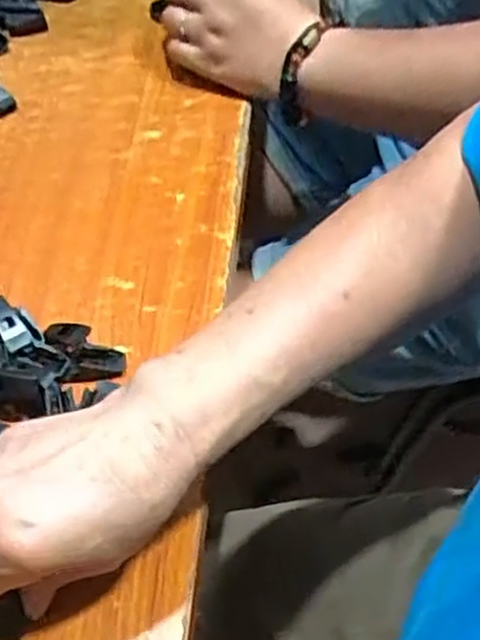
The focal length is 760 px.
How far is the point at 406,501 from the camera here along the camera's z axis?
1.686 ft

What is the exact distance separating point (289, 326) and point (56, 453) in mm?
120

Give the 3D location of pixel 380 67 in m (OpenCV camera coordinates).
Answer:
(0.096, -0.171, 0.589)

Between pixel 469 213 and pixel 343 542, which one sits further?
pixel 343 542

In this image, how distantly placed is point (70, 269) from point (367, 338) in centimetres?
24.6

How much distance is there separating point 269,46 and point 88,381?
0.326 m

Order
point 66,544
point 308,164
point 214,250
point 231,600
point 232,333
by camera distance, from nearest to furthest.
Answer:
1. point 66,544
2. point 232,333
3. point 231,600
4. point 214,250
5. point 308,164

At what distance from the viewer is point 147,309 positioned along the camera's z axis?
0.510 metres

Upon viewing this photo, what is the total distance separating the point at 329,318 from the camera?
36.2 cm

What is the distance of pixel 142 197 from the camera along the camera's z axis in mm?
584

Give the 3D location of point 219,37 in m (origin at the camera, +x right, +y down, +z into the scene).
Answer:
(-0.018, -0.213, 0.645)

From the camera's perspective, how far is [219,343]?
352mm

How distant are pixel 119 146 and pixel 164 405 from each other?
1.117 ft

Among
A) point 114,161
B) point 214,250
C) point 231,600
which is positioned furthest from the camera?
point 114,161

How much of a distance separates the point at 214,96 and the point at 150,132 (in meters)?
0.064

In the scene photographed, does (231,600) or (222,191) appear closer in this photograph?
(231,600)

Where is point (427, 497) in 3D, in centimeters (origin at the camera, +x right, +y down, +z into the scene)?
(12.7, 12.1, 51.3)

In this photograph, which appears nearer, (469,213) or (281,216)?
(469,213)

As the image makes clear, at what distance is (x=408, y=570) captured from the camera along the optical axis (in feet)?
1.502

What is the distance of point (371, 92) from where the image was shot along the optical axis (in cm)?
59.1

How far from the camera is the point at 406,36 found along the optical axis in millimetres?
578

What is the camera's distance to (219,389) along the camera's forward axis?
1.108 feet

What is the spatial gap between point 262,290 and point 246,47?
1.111 feet
